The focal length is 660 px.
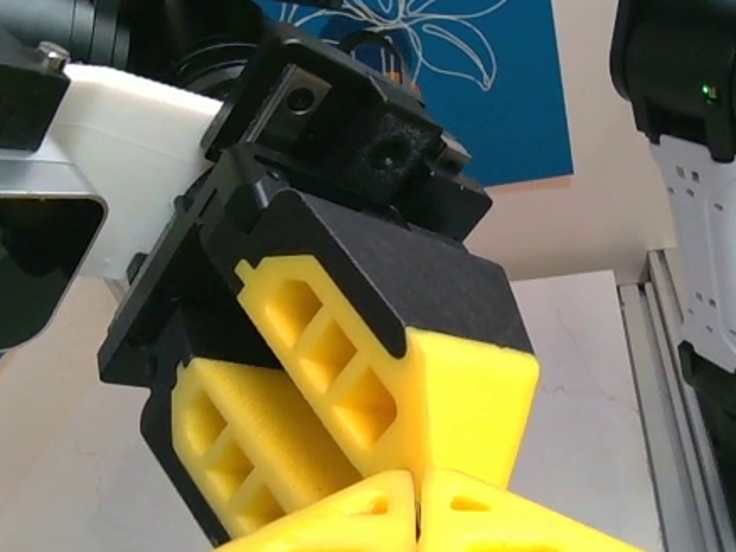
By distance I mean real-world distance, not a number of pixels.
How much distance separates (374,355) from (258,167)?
0.157ft

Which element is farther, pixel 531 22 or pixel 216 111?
pixel 531 22

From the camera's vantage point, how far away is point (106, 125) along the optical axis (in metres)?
0.137

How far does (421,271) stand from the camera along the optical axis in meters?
0.124

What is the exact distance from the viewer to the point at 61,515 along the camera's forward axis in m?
0.743

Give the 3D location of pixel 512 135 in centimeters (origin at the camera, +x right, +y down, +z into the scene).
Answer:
(16.8, -16.3, 75.6)

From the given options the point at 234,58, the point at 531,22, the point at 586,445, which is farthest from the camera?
the point at 531,22

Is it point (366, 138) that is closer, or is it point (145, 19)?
point (366, 138)

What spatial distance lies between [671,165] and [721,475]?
30.9 centimetres

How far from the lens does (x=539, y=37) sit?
0.684 meters

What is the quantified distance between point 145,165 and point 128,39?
0.207 ft

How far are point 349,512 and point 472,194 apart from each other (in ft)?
0.321

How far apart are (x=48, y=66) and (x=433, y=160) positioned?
0.081 m

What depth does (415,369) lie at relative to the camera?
0.344 feet

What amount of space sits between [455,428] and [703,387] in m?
0.460

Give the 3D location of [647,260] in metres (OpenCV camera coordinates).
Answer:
(0.351, -0.020, 0.810)

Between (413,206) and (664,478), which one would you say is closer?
(413,206)

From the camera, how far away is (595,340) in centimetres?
71.8

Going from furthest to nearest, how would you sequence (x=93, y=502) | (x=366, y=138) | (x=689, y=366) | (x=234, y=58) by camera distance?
(x=93, y=502), (x=689, y=366), (x=234, y=58), (x=366, y=138)

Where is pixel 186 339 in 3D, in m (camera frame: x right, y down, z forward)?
(-0.038, 0.013, 0.144)

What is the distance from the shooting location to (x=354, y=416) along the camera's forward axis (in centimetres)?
11.4

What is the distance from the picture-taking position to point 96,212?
0.411 ft

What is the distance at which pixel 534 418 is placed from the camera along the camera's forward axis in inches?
25.90
